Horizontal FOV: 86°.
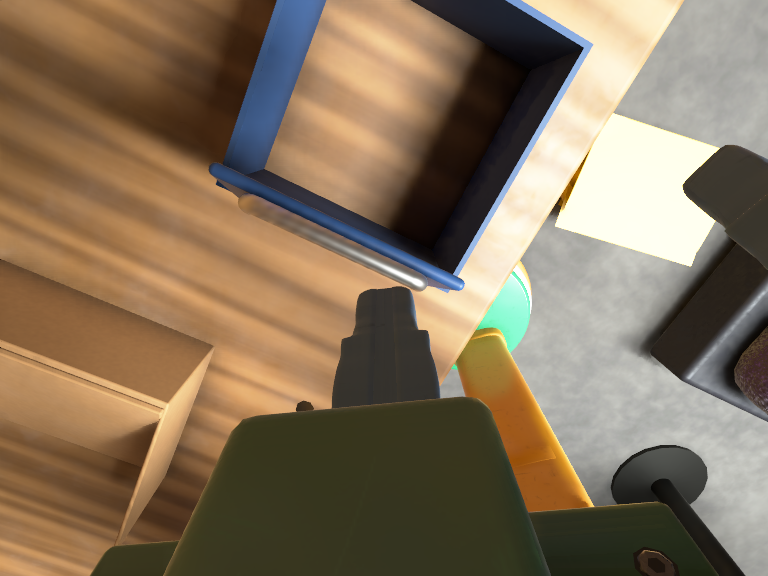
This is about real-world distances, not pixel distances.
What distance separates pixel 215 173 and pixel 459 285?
113mm

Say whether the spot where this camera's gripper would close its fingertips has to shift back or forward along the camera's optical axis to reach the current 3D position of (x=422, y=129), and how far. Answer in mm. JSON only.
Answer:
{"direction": "forward", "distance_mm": 192}

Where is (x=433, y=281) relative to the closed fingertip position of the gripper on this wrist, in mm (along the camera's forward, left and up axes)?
(24, -22, 11)

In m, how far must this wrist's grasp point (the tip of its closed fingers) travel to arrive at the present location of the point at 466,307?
0.266

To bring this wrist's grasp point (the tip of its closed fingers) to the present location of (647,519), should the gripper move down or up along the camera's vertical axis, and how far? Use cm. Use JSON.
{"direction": "down", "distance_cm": 2.3}

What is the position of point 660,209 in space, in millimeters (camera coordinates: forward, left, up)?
(1069, -714, 203)

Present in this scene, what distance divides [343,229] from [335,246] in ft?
0.033

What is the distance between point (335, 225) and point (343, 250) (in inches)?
0.49

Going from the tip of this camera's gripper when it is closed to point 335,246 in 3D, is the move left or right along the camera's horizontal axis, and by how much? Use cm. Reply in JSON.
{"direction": "left", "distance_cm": 2.1}

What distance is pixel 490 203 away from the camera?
0.291 m

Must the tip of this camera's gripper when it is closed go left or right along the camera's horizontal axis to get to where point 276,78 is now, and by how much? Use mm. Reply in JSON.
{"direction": "left", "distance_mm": 77}

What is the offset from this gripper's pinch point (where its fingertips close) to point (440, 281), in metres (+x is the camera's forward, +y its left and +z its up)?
(0.016, -0.024, 0.010)

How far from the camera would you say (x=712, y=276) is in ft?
4.126

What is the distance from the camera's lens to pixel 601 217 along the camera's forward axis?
107.8cm

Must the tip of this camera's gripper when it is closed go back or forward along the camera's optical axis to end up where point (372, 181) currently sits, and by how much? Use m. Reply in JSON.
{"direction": "forward", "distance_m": 0.208}

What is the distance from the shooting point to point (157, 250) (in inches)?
15.82

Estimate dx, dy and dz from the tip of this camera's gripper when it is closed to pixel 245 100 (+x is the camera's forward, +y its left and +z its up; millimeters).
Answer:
(94, 89, 126)

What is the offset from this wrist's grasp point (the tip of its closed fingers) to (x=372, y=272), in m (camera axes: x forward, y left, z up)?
(0.240, 0.012, 0.023)

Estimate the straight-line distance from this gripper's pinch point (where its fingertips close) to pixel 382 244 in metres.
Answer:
0.028

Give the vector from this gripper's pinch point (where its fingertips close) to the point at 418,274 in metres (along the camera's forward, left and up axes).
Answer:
(0.008, -0.014, 0.013)
